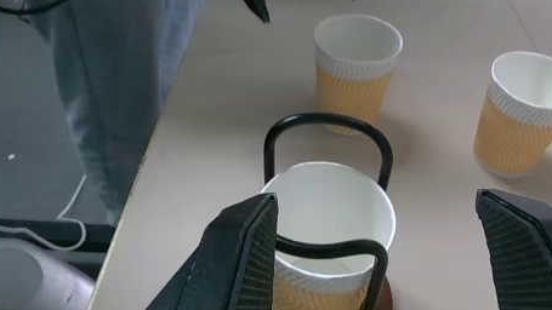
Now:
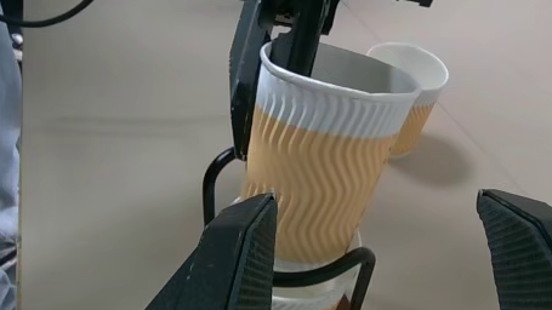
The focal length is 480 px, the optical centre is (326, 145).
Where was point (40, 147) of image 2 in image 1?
[187, 89]
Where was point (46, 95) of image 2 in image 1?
[206, 47]
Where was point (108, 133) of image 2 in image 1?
[242, 89]
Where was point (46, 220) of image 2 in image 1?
[169, 150]
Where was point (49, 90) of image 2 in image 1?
[209, 43]
